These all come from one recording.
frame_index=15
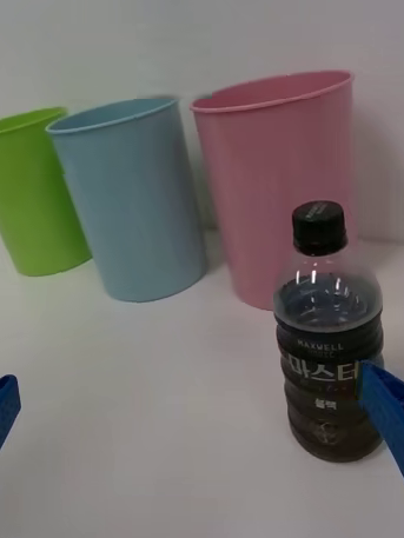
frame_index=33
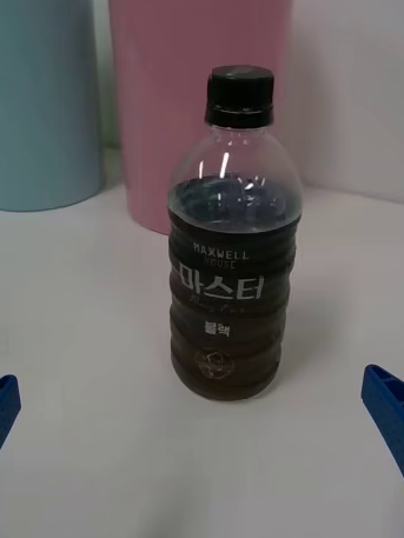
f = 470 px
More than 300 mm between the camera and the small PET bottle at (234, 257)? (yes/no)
No.
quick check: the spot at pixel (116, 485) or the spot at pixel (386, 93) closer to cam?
The spot at pixel (116, 485).
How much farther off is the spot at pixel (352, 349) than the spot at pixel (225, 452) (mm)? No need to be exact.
Roughly 70 mm.
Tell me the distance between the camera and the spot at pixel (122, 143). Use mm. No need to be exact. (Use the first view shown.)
Roughly 481 mm.
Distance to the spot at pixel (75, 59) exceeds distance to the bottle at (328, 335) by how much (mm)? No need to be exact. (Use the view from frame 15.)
Roughly 412 mm.
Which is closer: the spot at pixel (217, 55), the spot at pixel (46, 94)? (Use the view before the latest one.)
The spot at pixel (217, 55).
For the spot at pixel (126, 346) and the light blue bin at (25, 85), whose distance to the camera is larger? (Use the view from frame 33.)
The light blue bin at (25, 85).
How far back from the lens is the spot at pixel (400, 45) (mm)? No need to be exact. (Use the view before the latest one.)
Roughly 471 mm.
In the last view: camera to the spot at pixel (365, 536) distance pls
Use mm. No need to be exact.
Roughly 220 mm.
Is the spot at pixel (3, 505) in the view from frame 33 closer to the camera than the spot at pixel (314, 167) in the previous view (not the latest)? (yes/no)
Yes.
